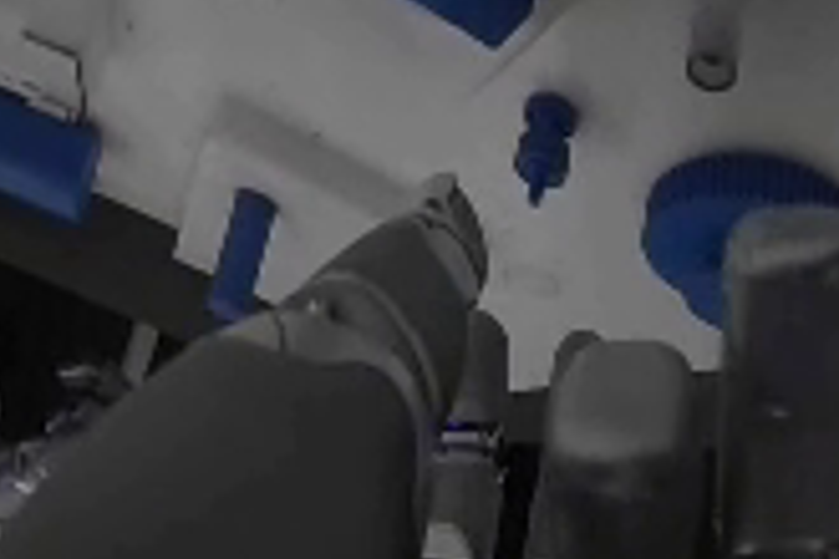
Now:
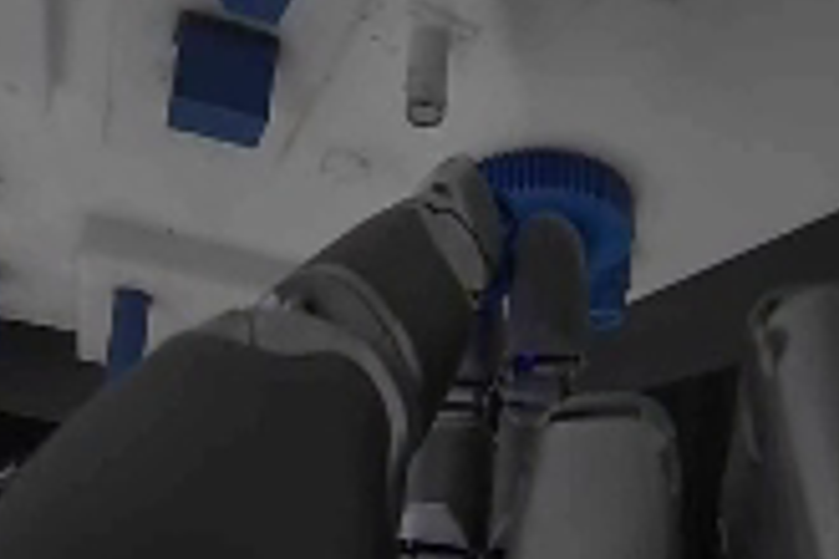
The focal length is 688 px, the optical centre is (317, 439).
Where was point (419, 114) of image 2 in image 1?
[702, 71]
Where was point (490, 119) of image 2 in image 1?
[769, 106]
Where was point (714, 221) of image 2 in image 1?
out of view
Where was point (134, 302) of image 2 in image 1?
[258, 209]
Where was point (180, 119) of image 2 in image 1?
out of view
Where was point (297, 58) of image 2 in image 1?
out of view
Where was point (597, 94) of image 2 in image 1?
out of view
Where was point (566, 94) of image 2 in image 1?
out of view
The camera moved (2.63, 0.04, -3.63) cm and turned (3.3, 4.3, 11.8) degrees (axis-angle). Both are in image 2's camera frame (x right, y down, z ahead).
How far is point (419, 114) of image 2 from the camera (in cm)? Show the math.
Match in image 1: (702, 71)
Lens distortion: too large to triangulate
Depth: about 14.9 cm
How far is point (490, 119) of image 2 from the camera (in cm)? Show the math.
Match in image 1: (769, 106)
Lens distortion: too large to triangulate
Depth: about 17.4 cm
